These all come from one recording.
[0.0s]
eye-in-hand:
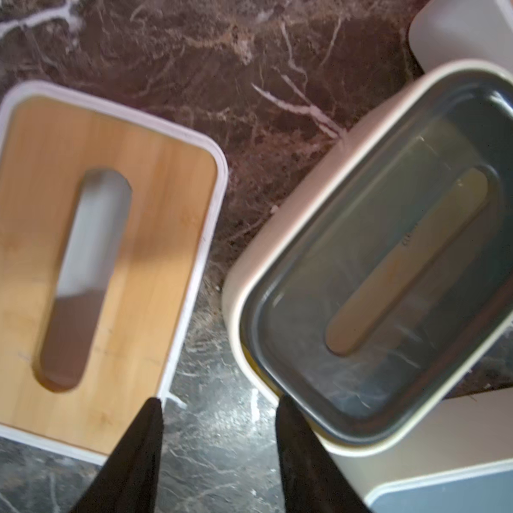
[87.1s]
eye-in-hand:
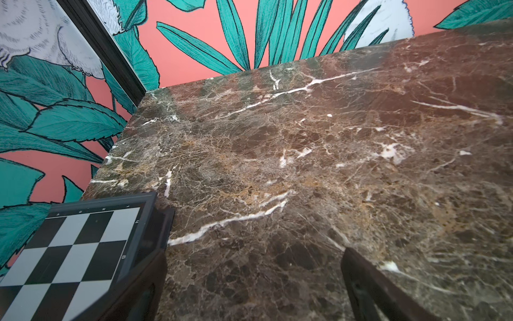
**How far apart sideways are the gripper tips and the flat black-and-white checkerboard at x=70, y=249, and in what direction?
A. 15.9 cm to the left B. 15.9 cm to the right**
A

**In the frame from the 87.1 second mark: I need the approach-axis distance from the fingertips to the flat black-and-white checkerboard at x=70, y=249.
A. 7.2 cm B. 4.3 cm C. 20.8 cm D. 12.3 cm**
B

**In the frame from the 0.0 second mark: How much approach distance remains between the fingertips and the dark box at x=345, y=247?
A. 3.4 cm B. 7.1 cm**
B

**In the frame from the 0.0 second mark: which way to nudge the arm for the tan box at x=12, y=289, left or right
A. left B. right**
A

